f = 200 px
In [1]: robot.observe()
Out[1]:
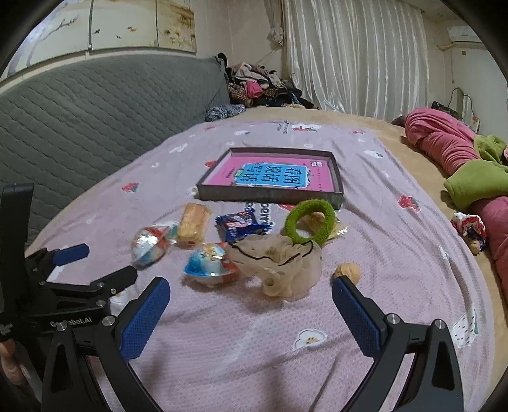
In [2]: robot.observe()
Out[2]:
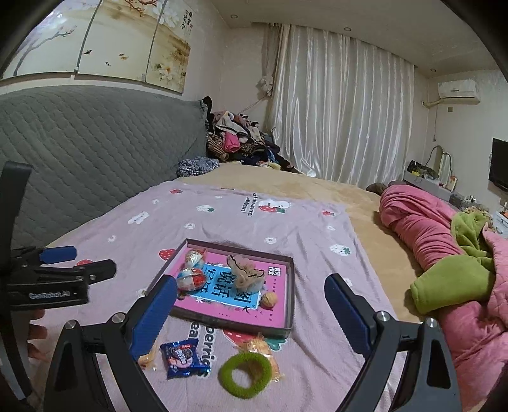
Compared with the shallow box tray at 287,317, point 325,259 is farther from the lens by 7.2 inches.
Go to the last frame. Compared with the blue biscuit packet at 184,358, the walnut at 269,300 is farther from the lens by 5.6 inches.
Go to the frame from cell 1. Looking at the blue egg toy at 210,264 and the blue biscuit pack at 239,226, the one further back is the blue biscuit pack.
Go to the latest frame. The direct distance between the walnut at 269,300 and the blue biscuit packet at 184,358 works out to 8.2 inches.
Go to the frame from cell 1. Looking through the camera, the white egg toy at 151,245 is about 9.8 inches away.
